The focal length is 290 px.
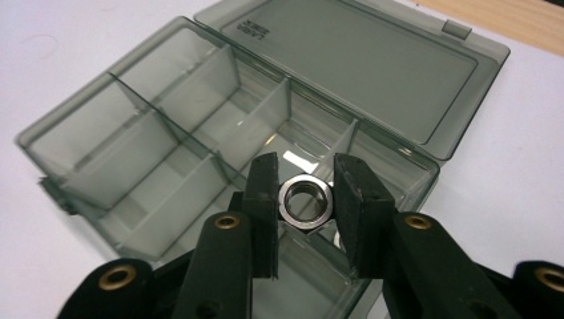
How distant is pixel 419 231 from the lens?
0.066 meters

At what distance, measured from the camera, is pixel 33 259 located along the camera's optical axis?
174 millimetres

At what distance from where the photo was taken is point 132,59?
18.9 centimetres

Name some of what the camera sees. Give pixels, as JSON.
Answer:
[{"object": "silver hex nut", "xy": [305, 201]}]

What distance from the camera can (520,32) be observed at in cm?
26.6

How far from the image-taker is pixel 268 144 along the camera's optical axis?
0.199 metres

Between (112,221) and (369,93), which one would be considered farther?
(369,93)

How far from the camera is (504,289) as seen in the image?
0.061 metres

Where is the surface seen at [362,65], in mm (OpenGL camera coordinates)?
(62, 72, -221)

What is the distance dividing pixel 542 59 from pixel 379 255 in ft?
0.812

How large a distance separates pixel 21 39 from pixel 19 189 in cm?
15.8

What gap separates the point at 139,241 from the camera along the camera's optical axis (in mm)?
141

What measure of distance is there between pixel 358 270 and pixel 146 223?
10.6 centimetres

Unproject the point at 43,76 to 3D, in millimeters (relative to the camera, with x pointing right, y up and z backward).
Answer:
(-200, 70, -241)

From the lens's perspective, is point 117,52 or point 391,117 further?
point 117,52

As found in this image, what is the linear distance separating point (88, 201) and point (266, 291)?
0.369 ft

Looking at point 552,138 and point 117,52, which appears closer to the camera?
point 552,138

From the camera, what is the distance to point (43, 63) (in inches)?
9.77
